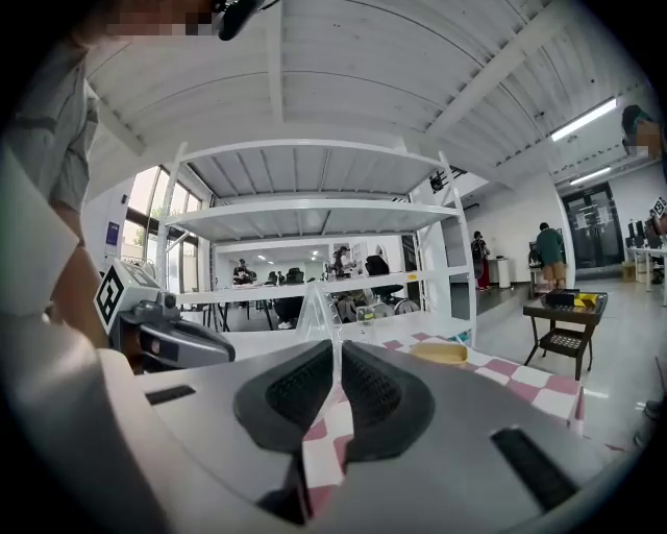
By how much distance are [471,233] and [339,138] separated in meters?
4.492

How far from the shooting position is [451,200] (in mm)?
3341

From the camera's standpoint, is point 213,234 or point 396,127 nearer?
point 213,234

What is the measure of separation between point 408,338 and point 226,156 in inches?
55.68

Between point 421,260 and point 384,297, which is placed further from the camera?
point 384,297

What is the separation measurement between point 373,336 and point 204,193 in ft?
26.146

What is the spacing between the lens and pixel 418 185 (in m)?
1.332

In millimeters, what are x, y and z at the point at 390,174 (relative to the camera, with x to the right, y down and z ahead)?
(451, -756, 1179)

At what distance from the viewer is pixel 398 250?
3595mm

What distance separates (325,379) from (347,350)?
0.026 m

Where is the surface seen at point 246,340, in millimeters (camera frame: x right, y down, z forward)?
(-632, 532, 959)

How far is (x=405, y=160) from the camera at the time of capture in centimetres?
97.7

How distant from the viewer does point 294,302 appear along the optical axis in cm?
244.1

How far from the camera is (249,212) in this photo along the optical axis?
2.255 feet

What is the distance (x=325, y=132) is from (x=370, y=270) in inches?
97.12

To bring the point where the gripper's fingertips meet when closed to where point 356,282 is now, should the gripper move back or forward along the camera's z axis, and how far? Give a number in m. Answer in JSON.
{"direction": "forward", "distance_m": 0.660}

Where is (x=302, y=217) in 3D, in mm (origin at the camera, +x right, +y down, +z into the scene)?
(-211, -298, 954)

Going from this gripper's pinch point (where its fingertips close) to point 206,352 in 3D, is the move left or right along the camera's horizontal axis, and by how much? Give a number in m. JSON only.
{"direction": "left", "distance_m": 0.120}

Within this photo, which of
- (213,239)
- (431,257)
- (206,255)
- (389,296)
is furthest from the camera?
(206,255)

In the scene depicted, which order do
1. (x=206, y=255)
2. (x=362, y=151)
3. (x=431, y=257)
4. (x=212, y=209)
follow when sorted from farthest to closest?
(x=206, y=255), (x=431, y=257), (x=362, y=151), (x=212, y=209)

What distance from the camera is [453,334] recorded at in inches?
34.08

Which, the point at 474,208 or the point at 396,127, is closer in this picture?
the point at 396,127

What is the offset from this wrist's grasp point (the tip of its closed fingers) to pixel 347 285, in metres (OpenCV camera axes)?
(0.061, 0.045, 0.649)

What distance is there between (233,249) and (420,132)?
270.26 inches

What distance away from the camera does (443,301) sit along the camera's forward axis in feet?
4.513

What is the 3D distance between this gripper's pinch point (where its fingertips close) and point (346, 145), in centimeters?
107.6

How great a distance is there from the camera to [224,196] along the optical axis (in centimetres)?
119.8
